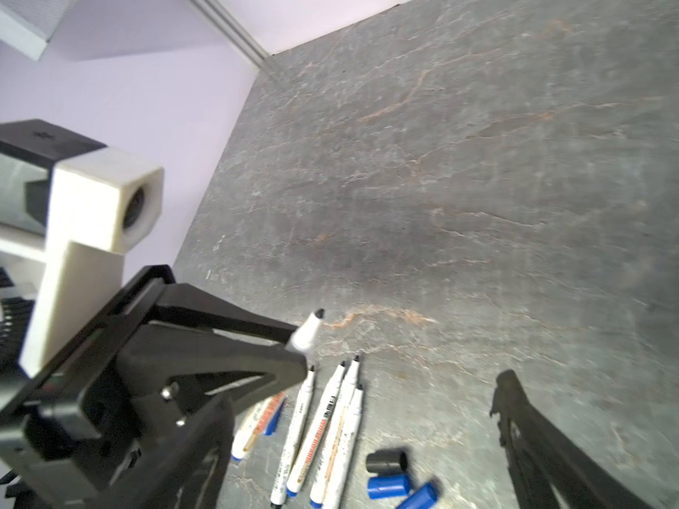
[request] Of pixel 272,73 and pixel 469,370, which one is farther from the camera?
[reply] Pixel 272,73
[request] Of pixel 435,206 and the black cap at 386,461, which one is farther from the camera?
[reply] Pixel 435,206
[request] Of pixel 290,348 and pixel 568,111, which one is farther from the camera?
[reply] Pixel 568,111
